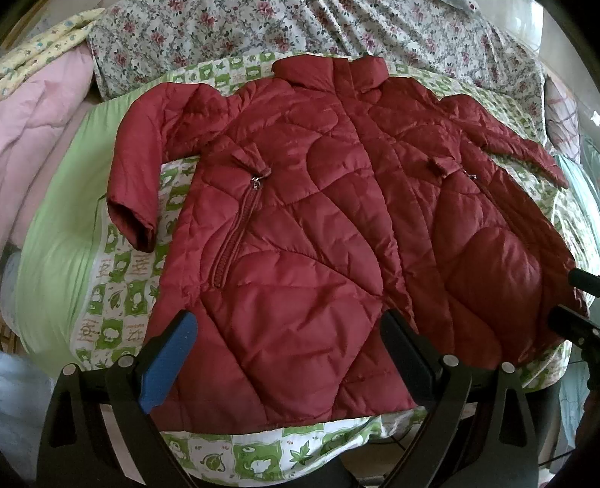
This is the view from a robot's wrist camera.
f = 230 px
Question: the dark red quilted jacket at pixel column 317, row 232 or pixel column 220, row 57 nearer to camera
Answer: The dark red quilted jacket at pixel column 317, row 232.

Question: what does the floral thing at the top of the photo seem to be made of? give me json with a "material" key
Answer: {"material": "fabric"}

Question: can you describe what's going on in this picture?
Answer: a piece of clothing is laid out flat on a green and white patterned cloth, with floral fabric behind it and pink bedding or clothing off to the left. black gripper parts reach in from the bottom and right edges, one of them with a blue pad.

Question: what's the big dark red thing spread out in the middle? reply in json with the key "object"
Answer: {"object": "quilted jacket"}

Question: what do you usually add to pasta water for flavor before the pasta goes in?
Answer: salt

